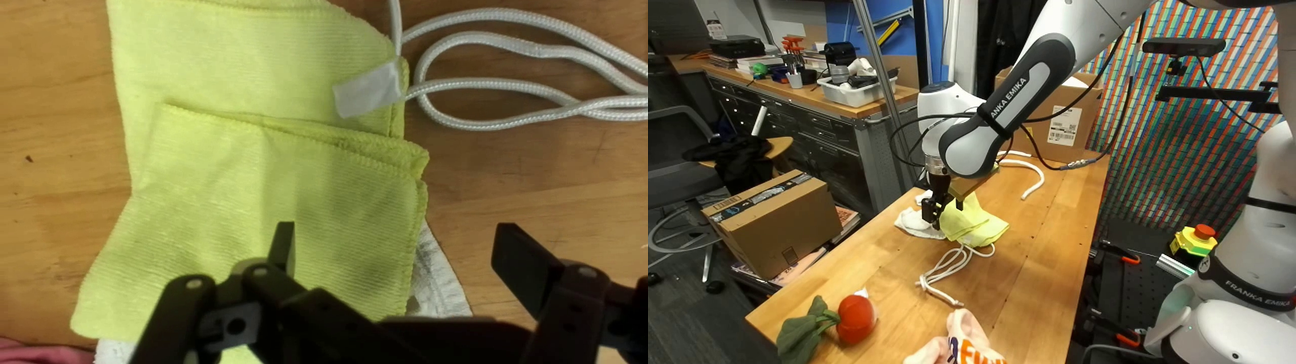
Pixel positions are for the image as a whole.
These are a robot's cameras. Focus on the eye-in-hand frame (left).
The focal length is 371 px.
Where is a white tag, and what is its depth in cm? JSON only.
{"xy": [369, 89], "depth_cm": 18.4}
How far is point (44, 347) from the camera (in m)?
0.281
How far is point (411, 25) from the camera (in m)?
0.197
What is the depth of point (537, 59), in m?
0.198
